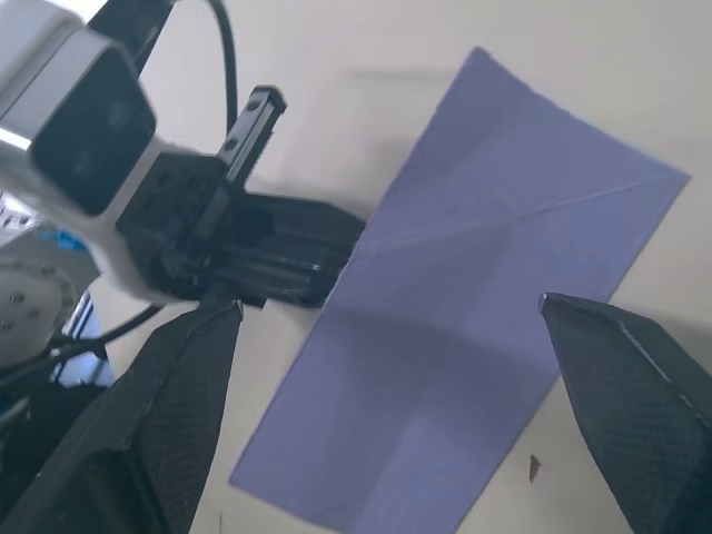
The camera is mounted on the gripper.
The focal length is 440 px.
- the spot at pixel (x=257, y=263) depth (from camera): 137 millimetres
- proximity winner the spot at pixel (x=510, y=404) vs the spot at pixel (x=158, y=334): The spot at pixel (x=158, y=334)
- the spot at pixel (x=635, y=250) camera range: 116 millimetres
